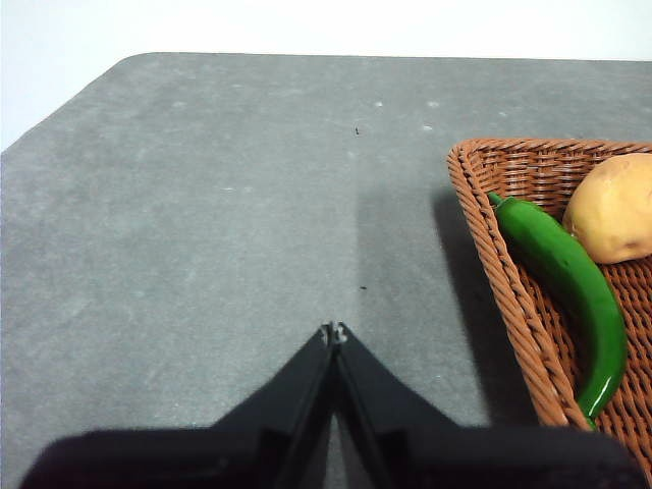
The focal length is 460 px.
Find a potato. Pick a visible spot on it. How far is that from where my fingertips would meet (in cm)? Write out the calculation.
Where the fingertips would meet: pixel (333, 338), depth ≈ 13.3 cm
Potato: pixel (614, 207), depth ≈ 27.3 cm
Ahead = object depth - fingertip depth = 27.3 - 13.3 = 14.0 cm
Right of the fingertips ≈ 16.5 cm
Down from the fingertips ≈ -4.9 cm
Straight-line distance = √(ahead² + right² + down²) = √(14.0² + 16.5² + (-4.9)²) = 22.2 cm
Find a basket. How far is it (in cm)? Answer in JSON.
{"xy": [489, 265], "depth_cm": 22.7}
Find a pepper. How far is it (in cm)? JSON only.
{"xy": [571, 285], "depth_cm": 25.6}
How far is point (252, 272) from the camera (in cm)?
31.3
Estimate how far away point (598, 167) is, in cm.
30.1
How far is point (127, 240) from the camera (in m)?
0.34
